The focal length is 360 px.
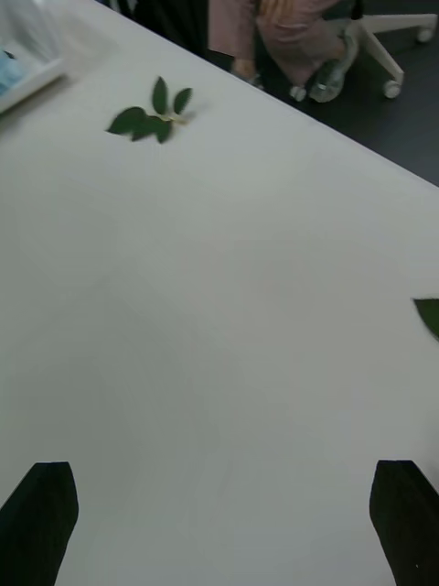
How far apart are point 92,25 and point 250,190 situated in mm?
640

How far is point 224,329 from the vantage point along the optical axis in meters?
0.392

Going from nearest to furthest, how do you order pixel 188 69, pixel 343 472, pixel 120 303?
pixel 343 472
pixel 120 303
pixel 188 69

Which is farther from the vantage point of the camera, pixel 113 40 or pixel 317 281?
pixel 113 40

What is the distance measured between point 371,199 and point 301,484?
32.5cm

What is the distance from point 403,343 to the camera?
346 mm

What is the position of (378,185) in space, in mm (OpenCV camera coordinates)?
(200, -133, 438)

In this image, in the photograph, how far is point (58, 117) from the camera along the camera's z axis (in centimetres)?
64.7

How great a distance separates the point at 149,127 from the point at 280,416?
1.566 feet

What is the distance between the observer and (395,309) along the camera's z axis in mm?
363

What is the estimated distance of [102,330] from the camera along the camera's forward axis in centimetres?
42.3

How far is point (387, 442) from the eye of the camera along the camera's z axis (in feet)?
1.022

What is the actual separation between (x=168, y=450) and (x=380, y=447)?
19.3 centimetres

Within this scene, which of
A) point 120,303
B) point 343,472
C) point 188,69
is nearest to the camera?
point 343,472

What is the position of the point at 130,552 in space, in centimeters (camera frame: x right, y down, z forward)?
(-7.4, 22.7, 31.3)

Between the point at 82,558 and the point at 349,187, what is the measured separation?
1.588 feet

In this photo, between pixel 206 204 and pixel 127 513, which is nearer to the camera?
pixel 127 513

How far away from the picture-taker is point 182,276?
0.435 metres

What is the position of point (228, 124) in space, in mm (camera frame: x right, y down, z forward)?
(20, -257, 544)

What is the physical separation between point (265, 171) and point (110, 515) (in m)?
0.434

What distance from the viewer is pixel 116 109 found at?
0.623 meters

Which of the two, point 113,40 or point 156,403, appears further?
point 113,40

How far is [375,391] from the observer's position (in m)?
0.332
